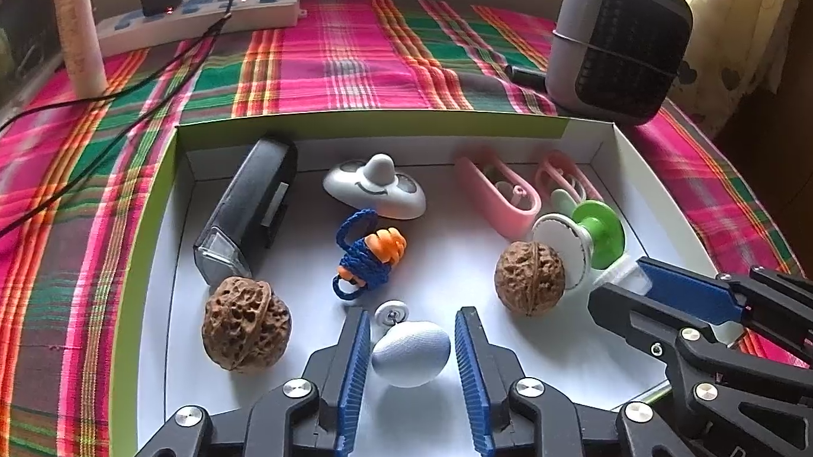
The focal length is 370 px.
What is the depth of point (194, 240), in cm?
13.9
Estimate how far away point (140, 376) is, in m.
0.08
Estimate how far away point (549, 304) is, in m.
0.13
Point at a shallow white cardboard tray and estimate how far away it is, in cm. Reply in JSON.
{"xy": [637, 161], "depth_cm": 17.8}
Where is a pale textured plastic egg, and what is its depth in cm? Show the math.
Location: (410, 351)
Endpoints: (371, 353), (450, 355)
Apparent span = sqrt((450 - 371)**2 + (355 - 353)**2) = 79 px
True span ~ 2.4 cm
Depth = focal length * true span / apparent span = 370 * 2.4 / 79 = 11.2 cm
